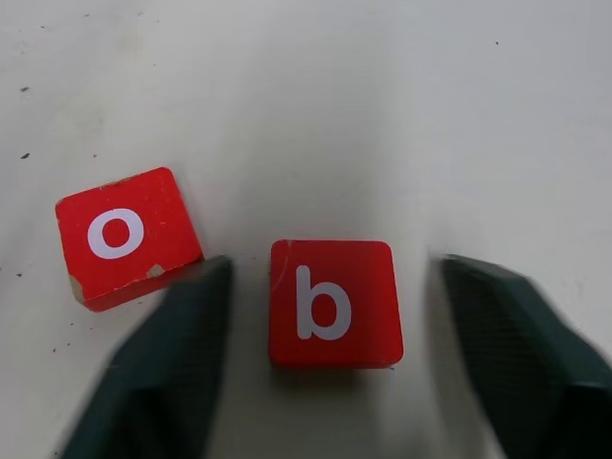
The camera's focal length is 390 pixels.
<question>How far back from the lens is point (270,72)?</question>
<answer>13.5 centimetres.</answer>
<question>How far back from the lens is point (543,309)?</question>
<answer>7.3 centimetres.</answer>
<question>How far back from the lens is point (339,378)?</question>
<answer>9.1 centimetres.</answer>
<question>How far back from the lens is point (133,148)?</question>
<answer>11.7 centimetres.</answer>
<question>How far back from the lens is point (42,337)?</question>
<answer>9.1 centimetres.</answer>
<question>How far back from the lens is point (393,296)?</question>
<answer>9.2 centimetres.</answer>
